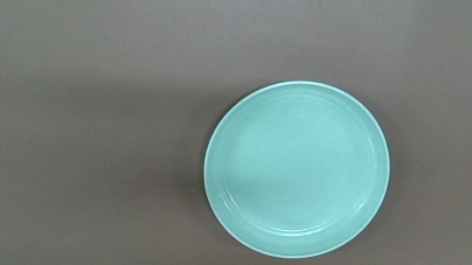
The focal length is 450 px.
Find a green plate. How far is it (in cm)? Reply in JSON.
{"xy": [297, 172], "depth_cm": 49.9}
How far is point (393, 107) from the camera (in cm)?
49.1
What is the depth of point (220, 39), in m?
0.467
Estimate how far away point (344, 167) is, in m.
0.498
